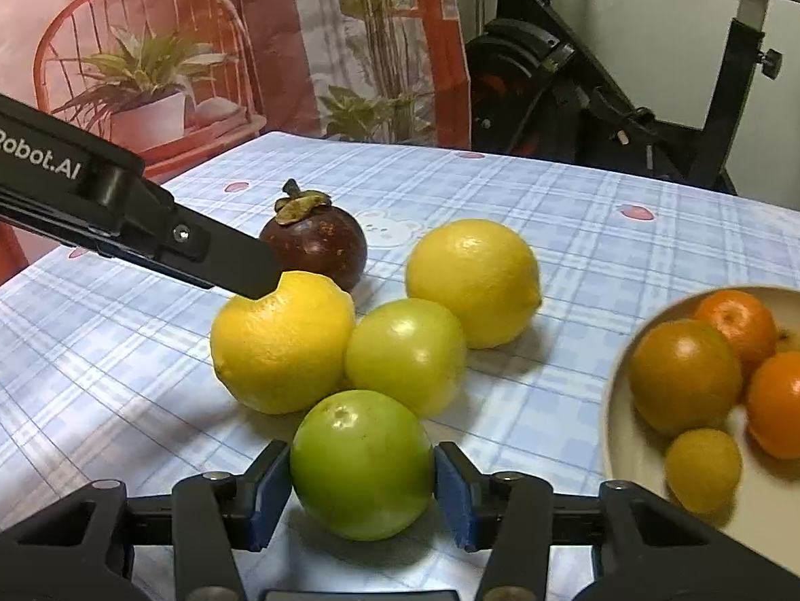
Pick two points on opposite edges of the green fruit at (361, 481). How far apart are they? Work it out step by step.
True size ~ 4.1 cm
Endpoints: (361, 390), (361, 541)
Size in pixels = 541 - 390 = 151 px
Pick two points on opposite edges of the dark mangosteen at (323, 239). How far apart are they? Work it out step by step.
True size ~ 5.2 cm
Endpoints: (272, 217), (367, 258)
Size in pixels = sqrt((367 - 272)**2 + (258 - 217)**2) = 103 px
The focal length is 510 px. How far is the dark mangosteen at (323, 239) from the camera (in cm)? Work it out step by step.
Depth = focal length * true size / size in pixels = 510 * 5.2 / 103 = 25.7 cm
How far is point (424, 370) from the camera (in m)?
0.175
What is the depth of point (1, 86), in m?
0.643
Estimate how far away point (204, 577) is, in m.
0.062
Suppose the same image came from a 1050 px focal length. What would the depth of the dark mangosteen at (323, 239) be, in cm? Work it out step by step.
Depth = focal length * true size / size in pixels = 1050 * 5.2 / 103 = 53.0 cm
